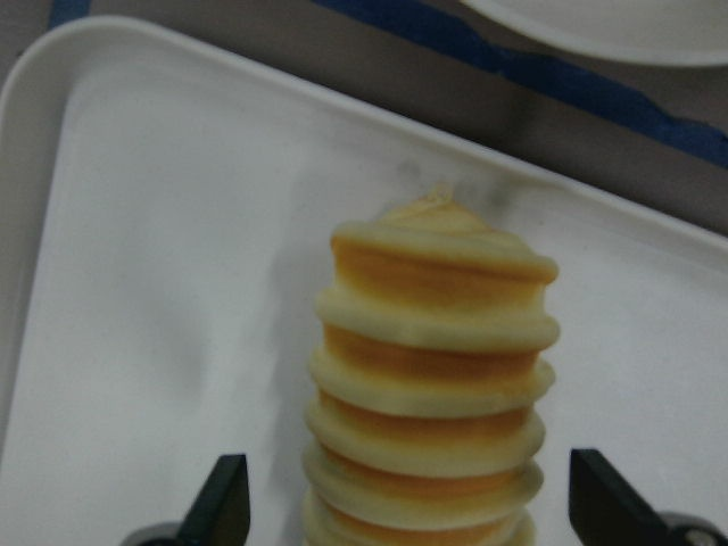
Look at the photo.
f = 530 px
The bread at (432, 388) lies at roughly 12 cm from the camera.
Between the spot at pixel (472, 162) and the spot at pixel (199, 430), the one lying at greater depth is the spot at pixel (199, 430).
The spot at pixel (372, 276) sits 12 cm from the camera.
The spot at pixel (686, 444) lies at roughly 17 cm from the camera.
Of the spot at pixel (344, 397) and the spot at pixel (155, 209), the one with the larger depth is the spot at pixel (155, 209).
